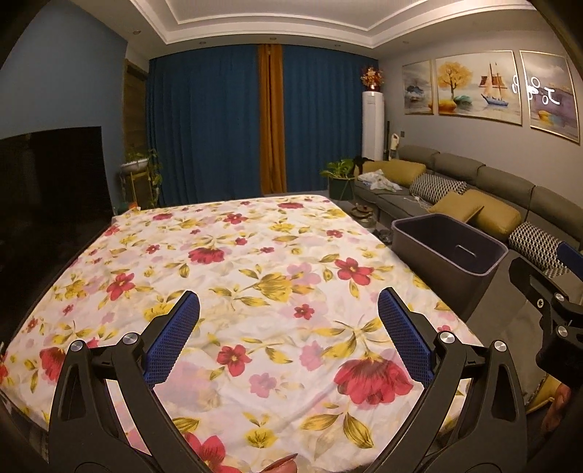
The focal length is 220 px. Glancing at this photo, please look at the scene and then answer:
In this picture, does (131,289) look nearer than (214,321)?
No

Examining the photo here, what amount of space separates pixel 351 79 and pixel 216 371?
3.892 m

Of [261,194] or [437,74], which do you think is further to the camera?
[261,194]

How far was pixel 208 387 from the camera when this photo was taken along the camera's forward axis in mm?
183

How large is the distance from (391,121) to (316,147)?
134.0 centimetres

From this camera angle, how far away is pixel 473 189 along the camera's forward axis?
158.9cm

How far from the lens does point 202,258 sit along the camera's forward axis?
1.396 feet

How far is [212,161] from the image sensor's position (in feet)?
9.723

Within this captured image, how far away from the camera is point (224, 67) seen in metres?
2.456

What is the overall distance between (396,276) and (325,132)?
3.254m

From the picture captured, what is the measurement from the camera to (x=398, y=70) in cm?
244.9

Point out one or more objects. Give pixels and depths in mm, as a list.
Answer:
- sofa (400, 205): 1853 mm

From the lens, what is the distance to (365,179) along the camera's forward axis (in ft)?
8.108

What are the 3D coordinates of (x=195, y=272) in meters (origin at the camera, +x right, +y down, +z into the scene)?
(-0.172, 0.073, 0.379)

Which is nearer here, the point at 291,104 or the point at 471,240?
the point at 471,240

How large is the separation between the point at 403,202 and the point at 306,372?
205.5cm

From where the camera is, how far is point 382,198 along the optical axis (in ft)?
6.788

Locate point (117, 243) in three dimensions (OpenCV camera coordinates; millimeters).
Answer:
(-477, 31, 484)
